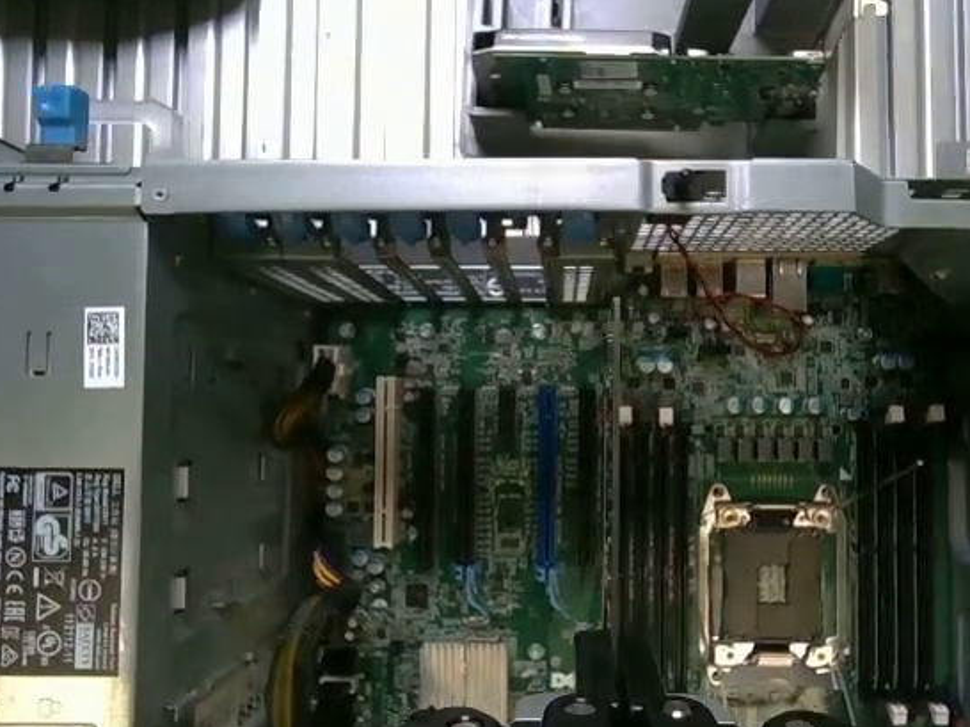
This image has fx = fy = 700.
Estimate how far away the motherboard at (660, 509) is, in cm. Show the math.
True size ≈ 31.3 cm
Opposite edges: (326, 513), (935, 506)
Apparent size = sqrt((935 - 326)^2 + (513 - 506)^2) = 609 px
Distance from the camera = focal length * true size / apparent size = 700 * 31.3 / 609 = 36.0 cm
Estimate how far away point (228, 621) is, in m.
0.277
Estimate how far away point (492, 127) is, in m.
0.366
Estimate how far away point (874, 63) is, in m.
0.392
